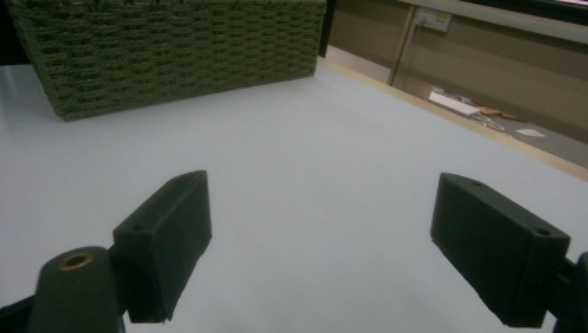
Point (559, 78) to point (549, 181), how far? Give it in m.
~1.003 meters

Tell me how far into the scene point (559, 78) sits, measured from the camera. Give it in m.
~1.041 meters

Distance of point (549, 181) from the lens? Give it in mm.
~337 millimeters

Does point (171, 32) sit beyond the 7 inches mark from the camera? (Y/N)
Y

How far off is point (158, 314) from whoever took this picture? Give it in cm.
~7.1 centimeters

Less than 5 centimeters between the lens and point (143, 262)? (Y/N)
N

